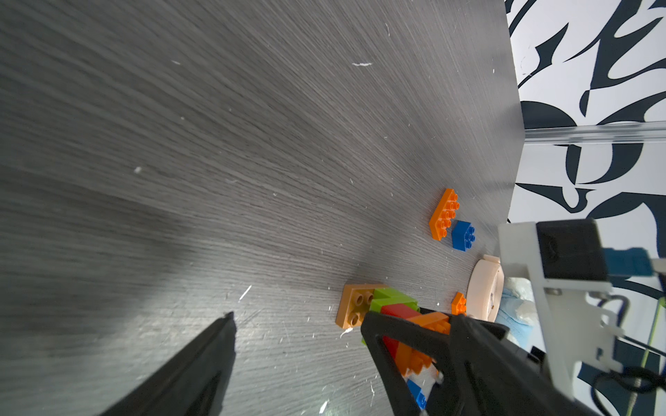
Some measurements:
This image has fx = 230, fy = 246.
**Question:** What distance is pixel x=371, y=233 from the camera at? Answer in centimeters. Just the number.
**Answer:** 22.0

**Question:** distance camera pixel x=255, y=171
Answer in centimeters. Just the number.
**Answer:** 13.4

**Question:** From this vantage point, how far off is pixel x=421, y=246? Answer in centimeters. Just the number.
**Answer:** 29.9

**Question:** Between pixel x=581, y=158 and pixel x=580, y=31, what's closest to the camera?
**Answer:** pixel x=580, y=31

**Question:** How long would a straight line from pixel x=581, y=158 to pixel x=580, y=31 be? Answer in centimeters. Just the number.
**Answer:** 37.0

